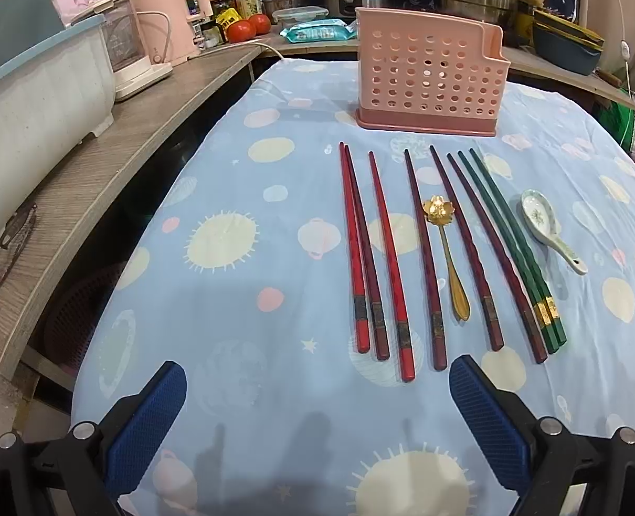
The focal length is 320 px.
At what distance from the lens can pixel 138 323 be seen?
8.71 inches

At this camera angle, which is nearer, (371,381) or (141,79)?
(371,381)

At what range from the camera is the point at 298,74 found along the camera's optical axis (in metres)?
0.514

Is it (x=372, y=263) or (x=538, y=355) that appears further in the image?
(x=372, y=263)

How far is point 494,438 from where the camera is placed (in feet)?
0.237

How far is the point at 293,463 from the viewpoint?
0.503 feet

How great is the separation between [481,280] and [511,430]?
17.2 centimetres

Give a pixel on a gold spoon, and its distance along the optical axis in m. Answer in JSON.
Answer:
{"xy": [448, 256], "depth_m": 0.239}

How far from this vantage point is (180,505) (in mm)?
135

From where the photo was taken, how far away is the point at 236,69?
0.509 meters

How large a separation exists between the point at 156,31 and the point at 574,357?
0.852 meters

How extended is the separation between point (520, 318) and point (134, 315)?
0.966 ft

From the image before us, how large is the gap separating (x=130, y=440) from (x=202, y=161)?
0.342 m

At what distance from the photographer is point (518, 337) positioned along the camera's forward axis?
188mm

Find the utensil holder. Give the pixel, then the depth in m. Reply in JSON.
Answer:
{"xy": [433, 70], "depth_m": 0.299}

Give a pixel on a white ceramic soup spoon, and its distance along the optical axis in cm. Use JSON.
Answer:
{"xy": [551, 232], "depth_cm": 23.7}

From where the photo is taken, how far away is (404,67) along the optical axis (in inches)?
11.93

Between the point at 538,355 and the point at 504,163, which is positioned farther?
the point at 504,163

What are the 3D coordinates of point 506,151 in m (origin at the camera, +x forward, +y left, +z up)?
(0.327, -0.227, 0.129)

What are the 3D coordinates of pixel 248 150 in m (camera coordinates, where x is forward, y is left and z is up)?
(0.353, 0.079, 0.124)

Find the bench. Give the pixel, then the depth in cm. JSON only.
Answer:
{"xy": [220, 398], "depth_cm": 18.2}
